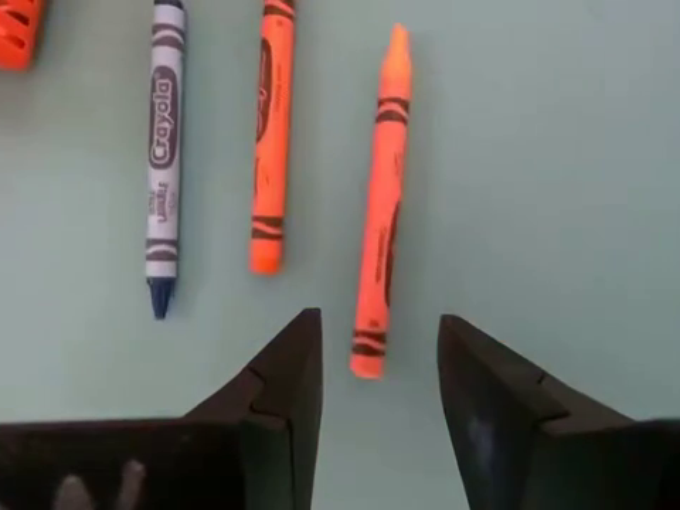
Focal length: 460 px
Question: The gripper tips — how far from the blue crayon located at (163, 149)? Reply in plain English.
Answer: The blue crayon located at (163, 149) is 80mm away.

Question: What would it take, sideways and vertically, for the arm to point at the orange crayon located at (378, 213)? Reply in plain English.
Answer: I'd say 1mm right and 24mm up.

Question: remaining end effector advance to the orange crayon located at (378, 213)? Reply in plain English.
Answer: 22mm.

